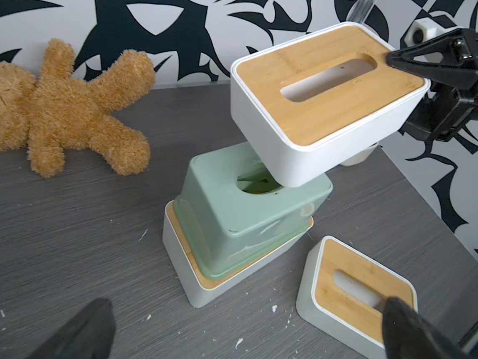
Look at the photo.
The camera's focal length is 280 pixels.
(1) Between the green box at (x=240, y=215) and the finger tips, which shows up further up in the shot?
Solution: the green box at (x=240, y=215)
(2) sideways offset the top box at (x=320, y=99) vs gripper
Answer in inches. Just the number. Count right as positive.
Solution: +2.9
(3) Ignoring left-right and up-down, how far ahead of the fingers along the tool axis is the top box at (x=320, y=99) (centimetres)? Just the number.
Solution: 18.8
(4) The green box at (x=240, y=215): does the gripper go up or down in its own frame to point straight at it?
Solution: down
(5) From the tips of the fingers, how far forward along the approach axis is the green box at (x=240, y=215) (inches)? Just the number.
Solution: 7.1
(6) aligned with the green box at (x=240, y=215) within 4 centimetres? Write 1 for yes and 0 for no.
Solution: 0
